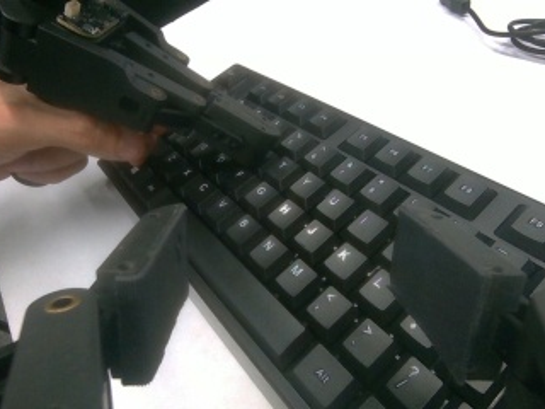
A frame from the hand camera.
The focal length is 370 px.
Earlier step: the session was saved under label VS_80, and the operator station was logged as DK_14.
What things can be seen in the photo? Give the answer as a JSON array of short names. ["black keyboard", "gripper jaws", "hand", "black device with a small circuit board", "black cable", "white table"]
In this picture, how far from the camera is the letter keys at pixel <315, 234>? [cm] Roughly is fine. 17cm.
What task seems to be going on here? Someone seems to be using grippers to press or reach for keys on a keyboard.
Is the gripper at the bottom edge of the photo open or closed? It is open, with a wide gap between its two jaws.
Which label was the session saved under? VS_80
